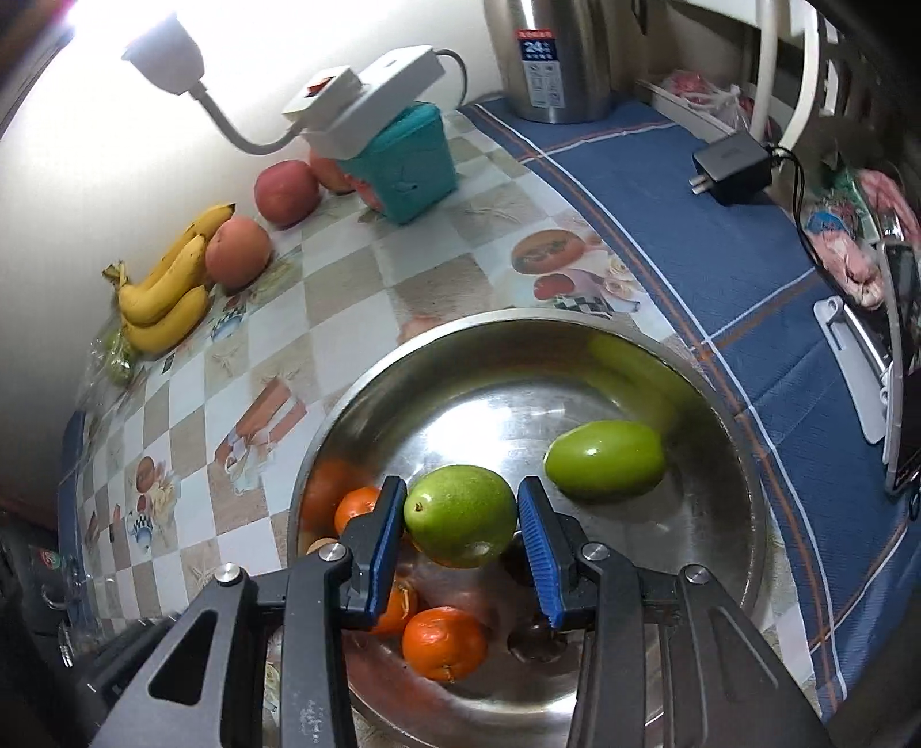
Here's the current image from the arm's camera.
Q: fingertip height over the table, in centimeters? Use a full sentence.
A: The tool tip's height over the table is 5.4 cm.
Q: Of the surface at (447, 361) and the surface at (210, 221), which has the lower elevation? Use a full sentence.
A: Of the surface at (447, 361) and the surface at (210, 221), the surface at (447, 361) is lower.
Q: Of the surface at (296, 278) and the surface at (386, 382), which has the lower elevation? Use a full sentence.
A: Of the surface at (296, 278) and the surface at (386, 382), the surface at (296, 278) is lower.
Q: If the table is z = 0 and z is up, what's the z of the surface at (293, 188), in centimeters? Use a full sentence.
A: Measured up from the table, the surface at (293, 188) is at 3.8 cm.
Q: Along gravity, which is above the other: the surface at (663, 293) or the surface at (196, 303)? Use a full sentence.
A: The one that's higher is the surface at (196, 303).
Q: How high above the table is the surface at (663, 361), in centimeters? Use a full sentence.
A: Relative to the table, the height of the surface at (663, 361) is 3.3 cm.
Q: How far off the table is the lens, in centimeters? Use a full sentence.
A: The camera is 18.4 cm above the table.
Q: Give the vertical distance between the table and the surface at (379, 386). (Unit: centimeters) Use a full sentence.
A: Measured up from the table, the surface at (379, 386) is at 2.7 cm.
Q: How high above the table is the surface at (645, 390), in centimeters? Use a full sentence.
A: Measured up from the table, the surface at (645, 390) is at 1.7 cm.
